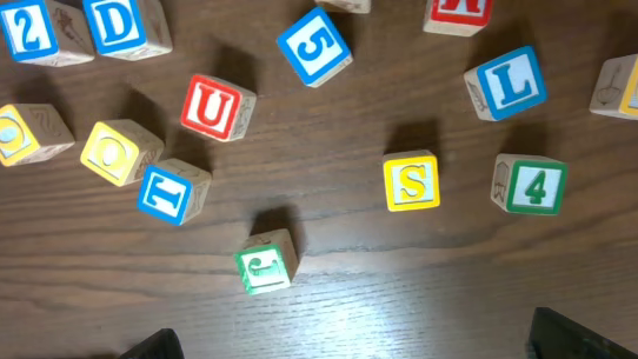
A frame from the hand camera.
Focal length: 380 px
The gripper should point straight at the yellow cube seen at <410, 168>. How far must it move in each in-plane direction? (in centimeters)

Right: 3.7cm, then up: 0.3cm

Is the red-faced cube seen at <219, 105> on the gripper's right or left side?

Left

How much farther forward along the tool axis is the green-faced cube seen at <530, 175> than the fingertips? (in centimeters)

13.0cm

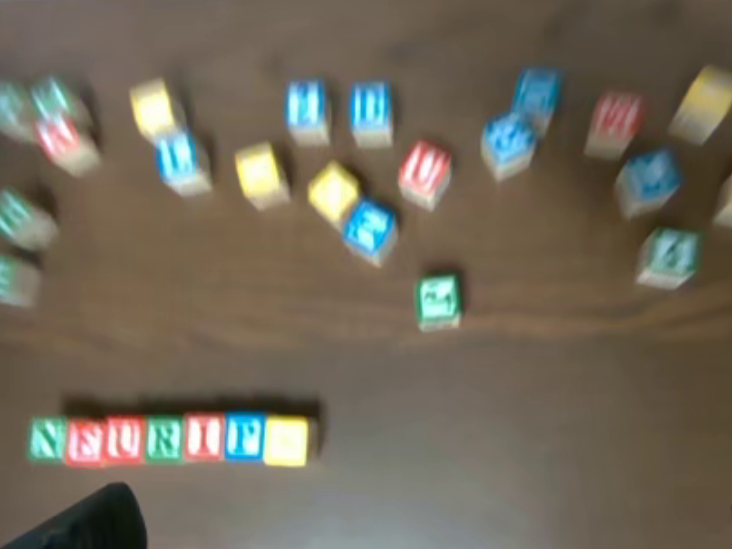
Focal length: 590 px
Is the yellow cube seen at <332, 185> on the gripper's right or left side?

Left

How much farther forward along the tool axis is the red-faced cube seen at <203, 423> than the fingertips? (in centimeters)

27.5cm

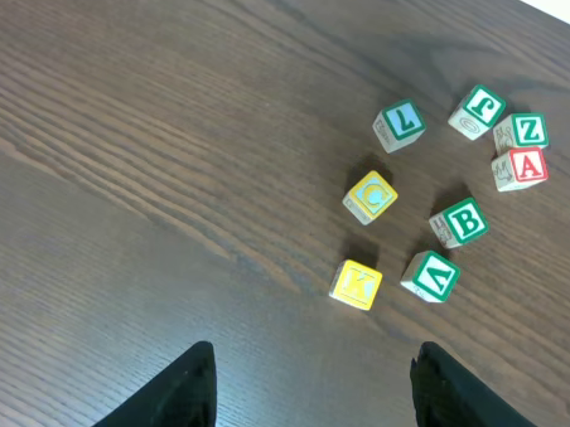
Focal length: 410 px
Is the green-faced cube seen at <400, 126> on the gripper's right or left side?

Right

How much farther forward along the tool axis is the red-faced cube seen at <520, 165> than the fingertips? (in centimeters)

25.4cm

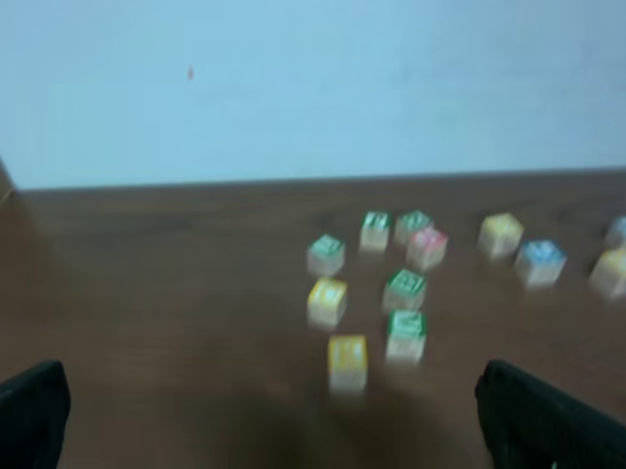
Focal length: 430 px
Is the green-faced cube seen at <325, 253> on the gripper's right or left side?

Right

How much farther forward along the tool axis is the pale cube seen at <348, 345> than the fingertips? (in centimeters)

21.2cm

